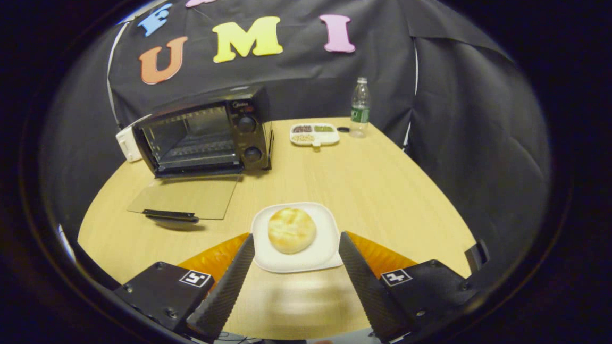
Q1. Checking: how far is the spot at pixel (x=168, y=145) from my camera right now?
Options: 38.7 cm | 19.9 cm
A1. 38.7 cm

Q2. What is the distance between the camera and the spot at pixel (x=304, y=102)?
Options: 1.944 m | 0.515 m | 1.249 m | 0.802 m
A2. 0.802 m

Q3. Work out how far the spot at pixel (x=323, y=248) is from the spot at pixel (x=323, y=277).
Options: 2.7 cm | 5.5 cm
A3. 5.5 cm

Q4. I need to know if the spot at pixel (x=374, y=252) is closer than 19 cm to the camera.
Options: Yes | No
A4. Yes

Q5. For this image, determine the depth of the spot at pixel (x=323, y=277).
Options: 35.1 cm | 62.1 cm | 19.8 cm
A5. 19.8 cm

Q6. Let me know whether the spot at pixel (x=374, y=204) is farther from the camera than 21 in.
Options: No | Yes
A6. No

